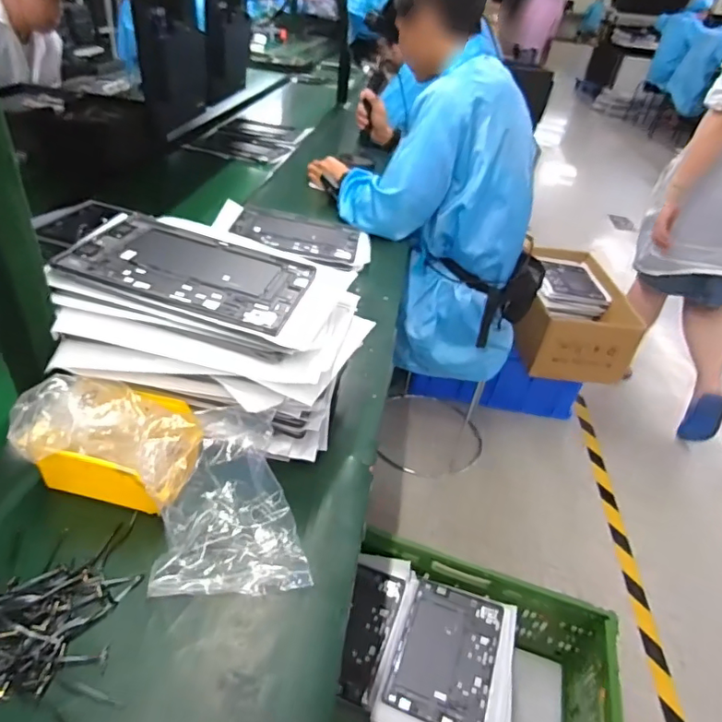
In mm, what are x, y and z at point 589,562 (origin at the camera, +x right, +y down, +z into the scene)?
(593, 527, 1376)

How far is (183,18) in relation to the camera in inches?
52.46

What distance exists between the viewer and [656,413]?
1902mm

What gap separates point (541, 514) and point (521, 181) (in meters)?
0.897

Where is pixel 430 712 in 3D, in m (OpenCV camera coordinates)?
(0.114, 0.590, 0.855)

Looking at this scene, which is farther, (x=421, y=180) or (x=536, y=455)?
(x=536, y=455)

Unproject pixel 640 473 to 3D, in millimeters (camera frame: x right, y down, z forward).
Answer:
(777, 319, 1497)

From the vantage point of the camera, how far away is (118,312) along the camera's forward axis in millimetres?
526

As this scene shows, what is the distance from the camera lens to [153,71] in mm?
1262

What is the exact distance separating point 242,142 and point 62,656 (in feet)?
4.976

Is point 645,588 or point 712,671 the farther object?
point 645,588

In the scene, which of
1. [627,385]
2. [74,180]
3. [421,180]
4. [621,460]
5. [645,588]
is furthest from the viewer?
[627,385]

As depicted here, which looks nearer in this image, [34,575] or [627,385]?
[34,575]

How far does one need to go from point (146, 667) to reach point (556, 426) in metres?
1.516

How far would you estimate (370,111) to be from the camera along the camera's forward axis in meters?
1.463

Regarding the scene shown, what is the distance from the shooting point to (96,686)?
14.65 inches

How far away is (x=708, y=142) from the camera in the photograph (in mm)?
1461

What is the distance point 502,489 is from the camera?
5.126 feet

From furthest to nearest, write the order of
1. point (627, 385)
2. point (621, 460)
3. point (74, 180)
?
1. point (627, 385)
2. point (621, 460)
3. point (74, 180)

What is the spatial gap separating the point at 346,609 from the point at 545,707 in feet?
3.281

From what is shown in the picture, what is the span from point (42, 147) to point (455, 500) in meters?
1.422

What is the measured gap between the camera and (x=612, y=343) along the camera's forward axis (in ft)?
4.964

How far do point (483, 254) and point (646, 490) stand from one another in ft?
2.694
